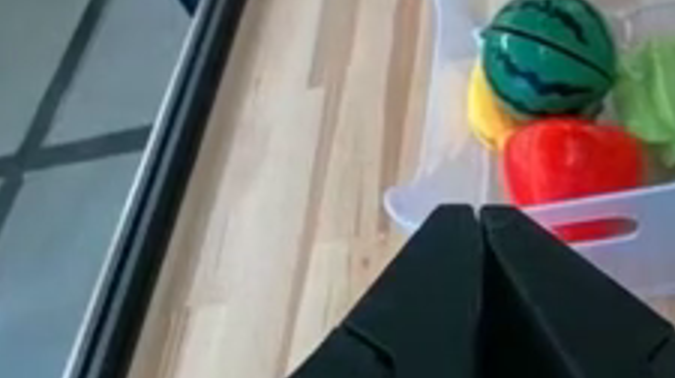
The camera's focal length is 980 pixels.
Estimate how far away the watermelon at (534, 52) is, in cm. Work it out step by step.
True size ≈ 5.8 cm
Edge pixels: (484, 52), (613, 52)
Size in pixels = 613 − 484 = 129 px
Distance = focal length × true size / size in pixels = 980 × 5.8 / 129 = 44.1 cm
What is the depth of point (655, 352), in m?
0.070
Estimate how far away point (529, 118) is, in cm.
44.4
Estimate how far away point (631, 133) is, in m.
0.432
